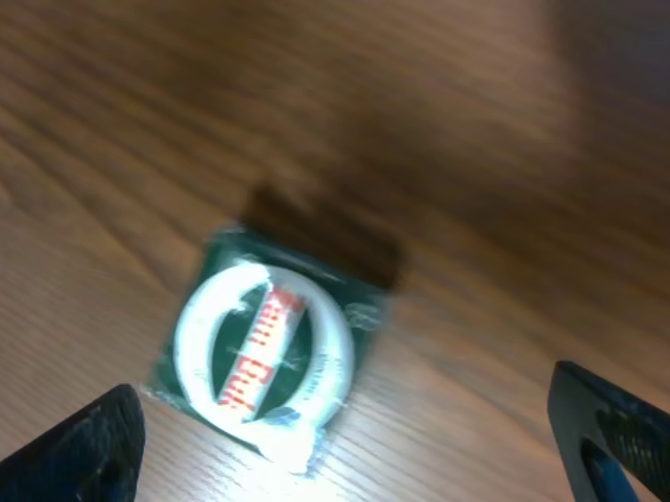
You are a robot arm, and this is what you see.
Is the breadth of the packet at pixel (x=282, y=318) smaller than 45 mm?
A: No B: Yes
A
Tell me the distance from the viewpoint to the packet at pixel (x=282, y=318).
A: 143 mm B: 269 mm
A
